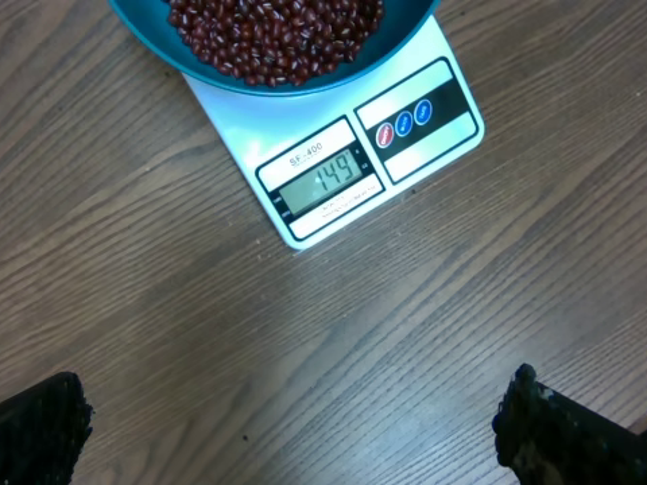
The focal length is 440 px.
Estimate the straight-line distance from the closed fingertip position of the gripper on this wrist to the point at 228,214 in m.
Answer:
0.217

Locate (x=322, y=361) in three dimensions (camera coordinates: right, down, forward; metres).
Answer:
(-0.001, 0.086, 0.316)

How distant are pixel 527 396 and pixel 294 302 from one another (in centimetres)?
22.6

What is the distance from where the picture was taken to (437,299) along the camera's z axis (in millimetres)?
321

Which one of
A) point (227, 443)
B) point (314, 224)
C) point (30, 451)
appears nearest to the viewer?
point (30, 451)

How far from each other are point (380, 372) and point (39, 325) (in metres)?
0.242

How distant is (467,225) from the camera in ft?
1.040

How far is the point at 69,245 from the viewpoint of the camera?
28.6cm

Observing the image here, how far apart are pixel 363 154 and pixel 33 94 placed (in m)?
0.218

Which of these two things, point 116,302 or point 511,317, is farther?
point 511,317

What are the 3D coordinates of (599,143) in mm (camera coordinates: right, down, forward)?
(197, -71, 322)

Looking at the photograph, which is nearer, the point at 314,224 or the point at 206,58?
the point at 206,58

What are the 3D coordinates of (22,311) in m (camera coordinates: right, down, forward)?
(-0.206, 0.048, 0.287)

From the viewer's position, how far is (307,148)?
0.278 metres

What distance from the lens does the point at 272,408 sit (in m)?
0.315

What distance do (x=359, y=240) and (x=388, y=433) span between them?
14.7 cm

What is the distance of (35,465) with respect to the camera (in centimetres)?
7.8

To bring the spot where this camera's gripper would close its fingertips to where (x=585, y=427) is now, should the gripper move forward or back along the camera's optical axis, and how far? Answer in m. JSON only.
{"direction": "back", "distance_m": 0.021}

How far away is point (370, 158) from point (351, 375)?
155 mm

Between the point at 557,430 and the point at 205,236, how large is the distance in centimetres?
25.1

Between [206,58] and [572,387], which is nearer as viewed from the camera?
[206,58]

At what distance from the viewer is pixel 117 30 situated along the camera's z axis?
0.276 m

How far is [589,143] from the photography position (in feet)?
1.053

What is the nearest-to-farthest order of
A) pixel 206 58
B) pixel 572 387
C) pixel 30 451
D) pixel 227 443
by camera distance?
pixel 30 451, pixel 206 58, pixel 227 443, pixel 572 387

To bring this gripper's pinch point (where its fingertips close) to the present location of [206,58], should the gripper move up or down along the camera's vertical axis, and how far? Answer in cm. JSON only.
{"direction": "up", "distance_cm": 13.4}

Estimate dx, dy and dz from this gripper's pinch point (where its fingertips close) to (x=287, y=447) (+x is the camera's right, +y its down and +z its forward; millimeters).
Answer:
(-21, 117, 225)

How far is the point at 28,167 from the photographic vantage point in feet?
0.913
